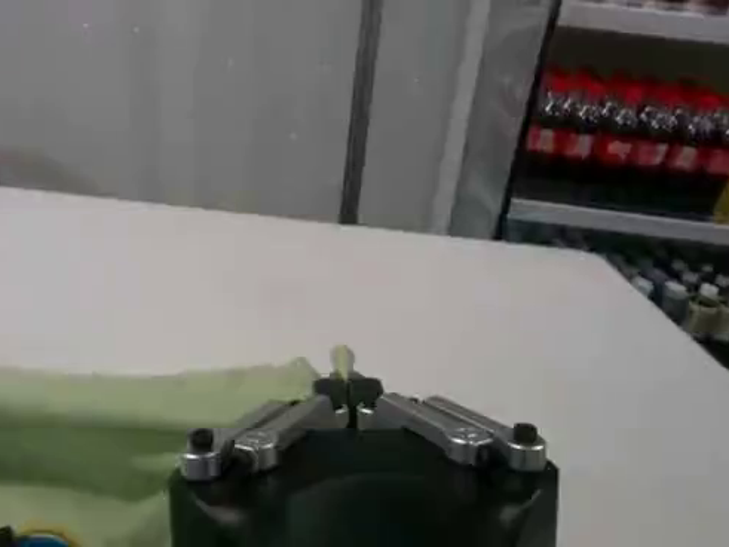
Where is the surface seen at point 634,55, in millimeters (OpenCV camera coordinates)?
(644, -519, 1215)

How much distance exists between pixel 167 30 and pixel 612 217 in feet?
4.36

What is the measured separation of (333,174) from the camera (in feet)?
5.37

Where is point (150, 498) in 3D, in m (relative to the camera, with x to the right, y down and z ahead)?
(-0.105, 0.110, 0.231)

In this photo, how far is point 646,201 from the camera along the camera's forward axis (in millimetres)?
1038

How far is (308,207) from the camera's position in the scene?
1682mm

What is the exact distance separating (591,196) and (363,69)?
79.8 cm

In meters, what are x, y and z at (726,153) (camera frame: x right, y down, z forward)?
(0.697, -0.230, 0.986)

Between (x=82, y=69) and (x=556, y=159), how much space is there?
1.42m

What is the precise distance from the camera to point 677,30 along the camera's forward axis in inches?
35.08

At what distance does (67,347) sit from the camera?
1.046 ft

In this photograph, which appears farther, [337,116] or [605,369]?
[337,116]

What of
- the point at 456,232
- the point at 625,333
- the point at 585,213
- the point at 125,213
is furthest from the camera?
the point at 456,232

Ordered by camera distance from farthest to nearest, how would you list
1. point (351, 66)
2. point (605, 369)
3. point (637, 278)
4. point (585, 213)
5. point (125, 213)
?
point (351, 66), point (637, 278), point (585, 213), point (125, 213), point (605, 369)

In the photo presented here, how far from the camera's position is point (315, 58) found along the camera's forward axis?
4.893ft

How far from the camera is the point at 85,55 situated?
4.840ft

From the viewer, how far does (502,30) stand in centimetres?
111.8

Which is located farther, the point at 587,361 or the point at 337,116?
the point at 337,116

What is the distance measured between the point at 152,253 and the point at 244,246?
0.296ft

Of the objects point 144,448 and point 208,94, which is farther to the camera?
point 208,94

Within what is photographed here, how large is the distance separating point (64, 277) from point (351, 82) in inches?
50.49

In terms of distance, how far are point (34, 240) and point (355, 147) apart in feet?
4.01

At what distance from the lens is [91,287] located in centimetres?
39.2
